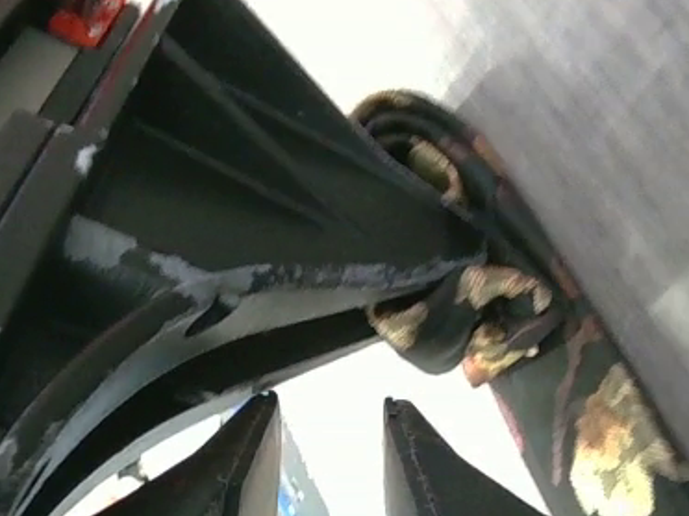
(1) In this picture, how far from the camera is the spot at (158, 43)?
a. 113 mm b. 353 mm c. 624 mm d. 200 mm
Solution: a
(2) Compute the depth of the spot at (175, 191) in camera coordinates.
a. 56 mm b. 117 mm
Solution: b
(3) Range to the spot at (643, 378)?
a. 71 mm b. 138 mm c. 37 mm
Solution: b
(4) What's the distance from my viewpoint to the spot at (171, 28)?
a. 79 mm b. 49 mm c. 30 mm d. 127 mm
Solution: d
(5) How far back from the lens is the spot at (656, 356)?
a. 133 mm b. 422 mm c. 75 mm d. 237 mm
Solution: a
